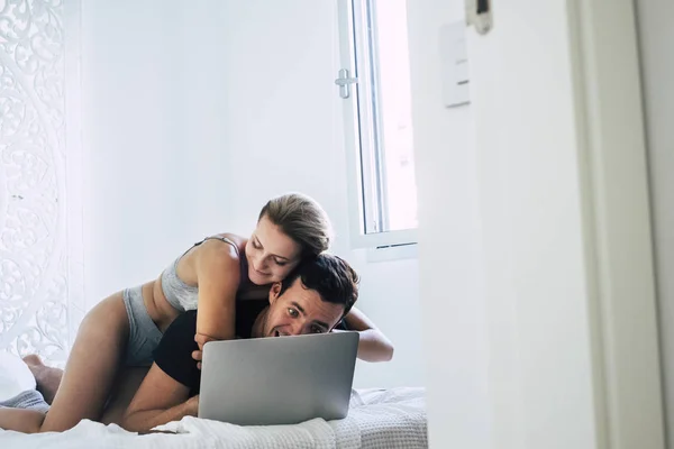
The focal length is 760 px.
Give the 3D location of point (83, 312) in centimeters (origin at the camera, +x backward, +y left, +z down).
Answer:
(-302, 101, 35)

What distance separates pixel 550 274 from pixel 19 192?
8.83 ft

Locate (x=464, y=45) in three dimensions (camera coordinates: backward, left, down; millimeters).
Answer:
(-664, -112, -157)

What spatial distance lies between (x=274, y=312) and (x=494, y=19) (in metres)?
1.16

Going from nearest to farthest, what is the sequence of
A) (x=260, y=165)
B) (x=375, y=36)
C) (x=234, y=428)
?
(x=234, y=428)
(x=375, y=36)
(x=260, y=165)

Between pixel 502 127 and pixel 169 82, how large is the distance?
2.88 metres

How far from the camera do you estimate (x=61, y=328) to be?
2967mm

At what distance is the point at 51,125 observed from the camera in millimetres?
3004

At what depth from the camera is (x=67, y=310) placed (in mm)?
2988

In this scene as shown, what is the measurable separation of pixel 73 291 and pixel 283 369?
72.0 inches

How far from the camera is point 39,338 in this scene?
115 inches

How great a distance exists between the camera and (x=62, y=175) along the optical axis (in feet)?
9.91

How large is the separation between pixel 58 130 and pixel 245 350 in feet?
6.45

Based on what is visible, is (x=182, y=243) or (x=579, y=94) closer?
(x=579, y=94)

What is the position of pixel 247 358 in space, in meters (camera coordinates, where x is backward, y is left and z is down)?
(-1.42, 0.17, 0.25)

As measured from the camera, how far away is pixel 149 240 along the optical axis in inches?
126

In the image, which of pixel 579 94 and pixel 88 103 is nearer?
pixel 579 94

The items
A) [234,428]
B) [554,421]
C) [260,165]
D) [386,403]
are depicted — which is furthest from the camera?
[260,165]

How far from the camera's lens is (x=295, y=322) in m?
1.67

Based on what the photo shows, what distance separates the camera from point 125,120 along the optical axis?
10.6 ft

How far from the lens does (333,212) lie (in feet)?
9.27

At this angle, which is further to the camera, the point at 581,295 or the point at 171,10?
the point at 171,10

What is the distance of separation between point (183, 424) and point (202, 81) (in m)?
2.22
